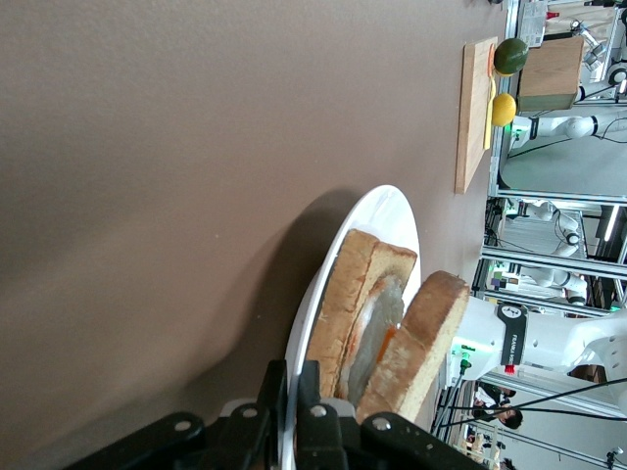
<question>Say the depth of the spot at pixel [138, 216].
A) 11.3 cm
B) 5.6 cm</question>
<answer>A) 11.3 cm</answer>
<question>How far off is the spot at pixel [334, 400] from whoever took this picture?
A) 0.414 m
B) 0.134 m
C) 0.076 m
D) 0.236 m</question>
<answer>B) 0.134 m</answer>
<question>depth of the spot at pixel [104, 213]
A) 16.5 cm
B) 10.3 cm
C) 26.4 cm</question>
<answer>B) 10.3 cm</answer>
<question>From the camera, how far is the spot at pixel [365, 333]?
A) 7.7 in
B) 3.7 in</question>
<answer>A) 7.7 in</answer>
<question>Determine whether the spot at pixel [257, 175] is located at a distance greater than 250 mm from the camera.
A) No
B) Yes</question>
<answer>A) No</answer>
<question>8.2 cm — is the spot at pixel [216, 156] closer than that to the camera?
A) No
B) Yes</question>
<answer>A) No</answer>
